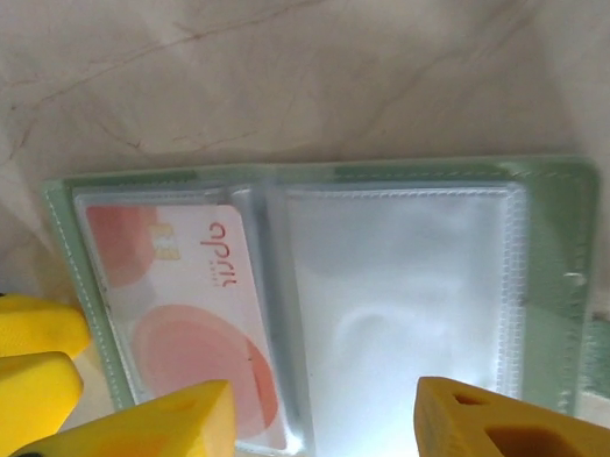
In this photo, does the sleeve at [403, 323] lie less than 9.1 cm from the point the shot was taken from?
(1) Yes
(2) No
2

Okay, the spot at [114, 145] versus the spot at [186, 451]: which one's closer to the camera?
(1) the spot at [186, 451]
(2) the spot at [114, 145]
1

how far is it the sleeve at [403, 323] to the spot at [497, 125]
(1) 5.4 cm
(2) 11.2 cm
1

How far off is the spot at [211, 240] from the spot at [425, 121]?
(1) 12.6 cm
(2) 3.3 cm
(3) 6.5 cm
3

